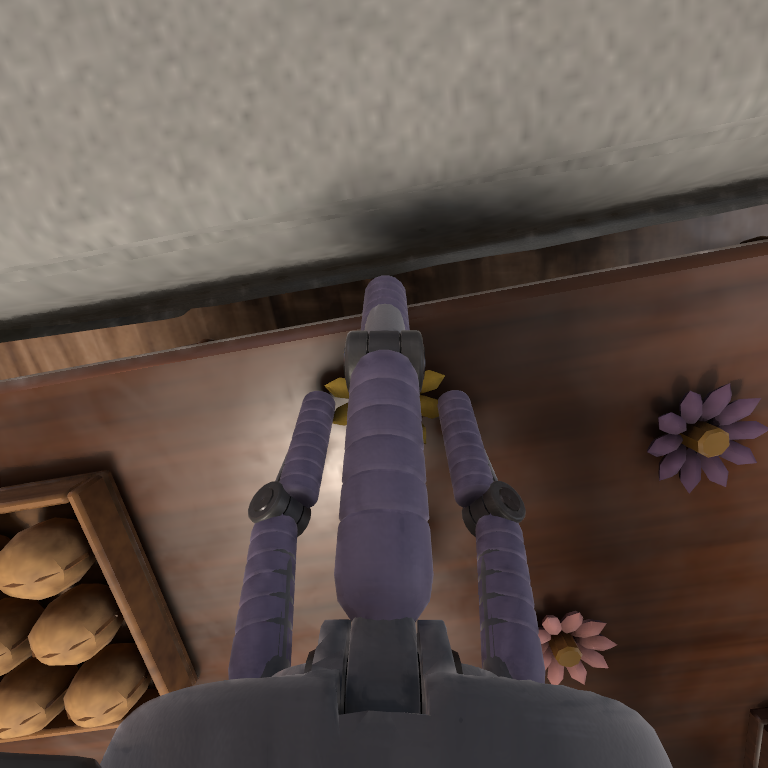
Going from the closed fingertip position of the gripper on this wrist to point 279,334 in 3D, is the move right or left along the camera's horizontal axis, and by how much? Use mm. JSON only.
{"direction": "left", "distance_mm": 48}

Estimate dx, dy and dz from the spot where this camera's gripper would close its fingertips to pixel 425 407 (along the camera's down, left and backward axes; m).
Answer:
(0.008, -0.017, -0.016)

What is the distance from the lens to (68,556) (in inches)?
6.18

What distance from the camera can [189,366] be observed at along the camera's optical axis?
16.1cm

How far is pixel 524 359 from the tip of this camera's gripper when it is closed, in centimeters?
6.9

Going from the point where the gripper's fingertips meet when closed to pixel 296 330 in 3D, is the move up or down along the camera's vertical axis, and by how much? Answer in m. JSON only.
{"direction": "up", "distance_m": 0.026}

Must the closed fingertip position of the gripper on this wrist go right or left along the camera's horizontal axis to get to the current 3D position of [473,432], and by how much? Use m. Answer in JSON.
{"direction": "right", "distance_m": 0.032}

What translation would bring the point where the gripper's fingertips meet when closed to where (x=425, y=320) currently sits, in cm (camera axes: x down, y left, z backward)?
(-2.9, -1.7, -2.2)

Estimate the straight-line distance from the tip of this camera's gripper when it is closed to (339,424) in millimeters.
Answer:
32

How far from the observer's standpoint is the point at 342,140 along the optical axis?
14.6 cm

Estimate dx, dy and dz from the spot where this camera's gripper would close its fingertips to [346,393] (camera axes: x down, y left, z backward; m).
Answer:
(0.002, 0.016, -0.016)

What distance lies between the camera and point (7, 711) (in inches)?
6.72

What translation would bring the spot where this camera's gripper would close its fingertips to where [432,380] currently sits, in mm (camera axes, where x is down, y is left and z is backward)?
(-3, -19, -13)

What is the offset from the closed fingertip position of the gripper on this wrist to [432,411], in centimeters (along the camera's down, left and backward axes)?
(1.0, -2.0, -1.6)

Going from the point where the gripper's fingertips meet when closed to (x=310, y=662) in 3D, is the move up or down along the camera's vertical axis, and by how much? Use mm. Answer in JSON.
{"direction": "down", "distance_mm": 32}

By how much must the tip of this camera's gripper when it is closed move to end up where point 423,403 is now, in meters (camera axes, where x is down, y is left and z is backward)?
(0.007, -0.016, -0.017)

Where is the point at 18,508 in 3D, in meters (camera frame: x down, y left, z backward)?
(0.055, 0.160, -0.155)

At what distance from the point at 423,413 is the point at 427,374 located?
0.017 meters

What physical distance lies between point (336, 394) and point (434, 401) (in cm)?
4.1

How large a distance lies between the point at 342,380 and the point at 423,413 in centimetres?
3.7
